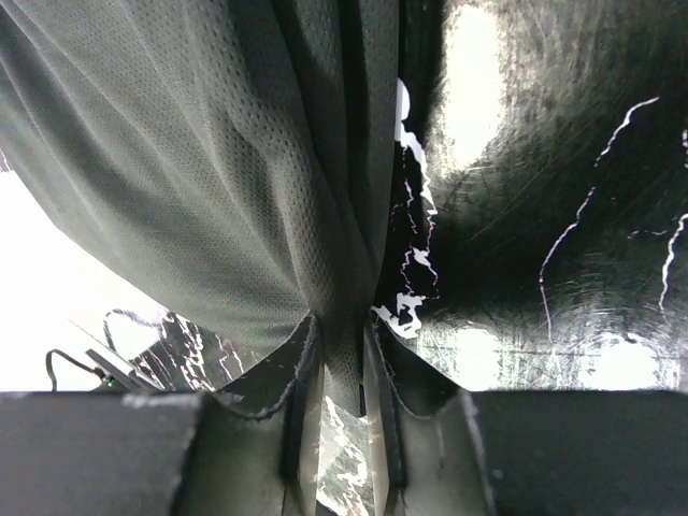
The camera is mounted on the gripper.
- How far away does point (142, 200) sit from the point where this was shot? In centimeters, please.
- Point (142, 200) sits about 16.6 centimeters away.
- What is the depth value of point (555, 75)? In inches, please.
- 3.0 inches from the camera.
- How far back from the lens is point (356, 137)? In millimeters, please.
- 101 millimeters from the camera.
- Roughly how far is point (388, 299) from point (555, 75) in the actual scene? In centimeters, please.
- My estimate is 8.3 centimeters.
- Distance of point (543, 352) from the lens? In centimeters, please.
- It's roughly 11.3 centimeters from the lens.
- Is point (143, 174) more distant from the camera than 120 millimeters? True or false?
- true
